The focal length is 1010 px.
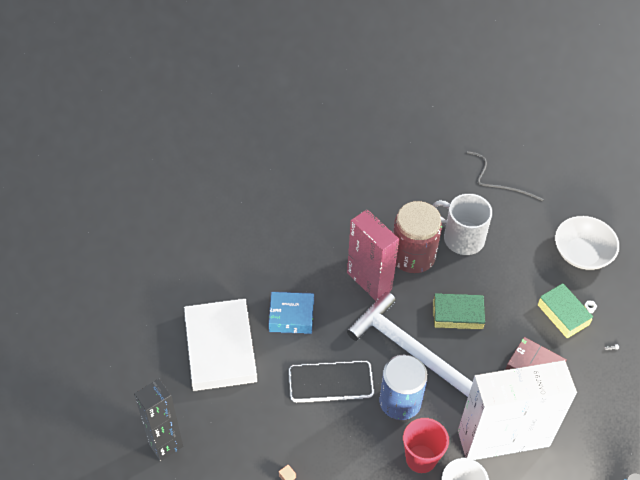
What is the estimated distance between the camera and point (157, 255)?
1959mm

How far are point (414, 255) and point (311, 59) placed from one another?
61.1 cm

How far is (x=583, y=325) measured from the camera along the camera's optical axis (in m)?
1.867

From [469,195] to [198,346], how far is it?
0.591 meters

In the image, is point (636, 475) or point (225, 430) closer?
point (636, 475)

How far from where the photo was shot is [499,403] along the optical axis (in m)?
1.561

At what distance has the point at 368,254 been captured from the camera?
5.975 ft

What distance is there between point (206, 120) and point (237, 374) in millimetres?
630

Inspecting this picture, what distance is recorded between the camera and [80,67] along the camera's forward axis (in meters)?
2.245

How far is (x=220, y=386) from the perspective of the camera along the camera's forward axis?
1.797 metres

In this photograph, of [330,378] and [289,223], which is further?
[289,223]

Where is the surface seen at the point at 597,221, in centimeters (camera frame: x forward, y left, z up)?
(197.9, -54.4, 3.6)

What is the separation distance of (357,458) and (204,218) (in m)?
0.585

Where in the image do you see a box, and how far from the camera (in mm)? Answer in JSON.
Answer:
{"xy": [372, 254], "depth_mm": 1808}

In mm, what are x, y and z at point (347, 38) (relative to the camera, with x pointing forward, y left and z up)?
(2312, -63, 461)

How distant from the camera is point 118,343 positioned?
1.847 metres

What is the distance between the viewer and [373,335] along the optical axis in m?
1.865

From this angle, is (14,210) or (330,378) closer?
(330,378)

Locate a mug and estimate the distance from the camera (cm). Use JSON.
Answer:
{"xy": [467, 215], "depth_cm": 199.6}
